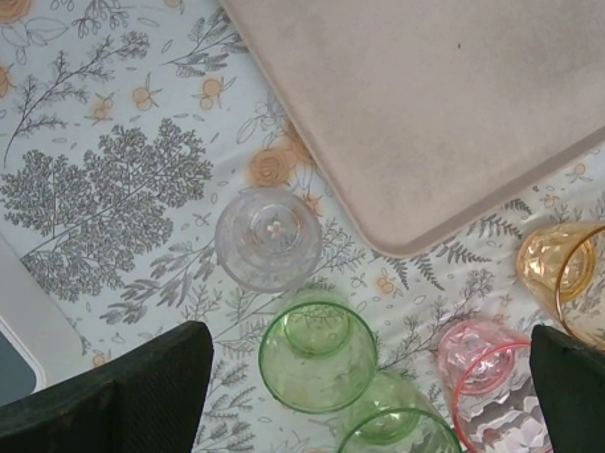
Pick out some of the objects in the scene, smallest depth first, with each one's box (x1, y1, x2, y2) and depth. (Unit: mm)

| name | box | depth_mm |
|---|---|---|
| clear glass | [214, 188, 322, 293] | 365 |
| green glass | [258, 290, 377, 413] | 397 |

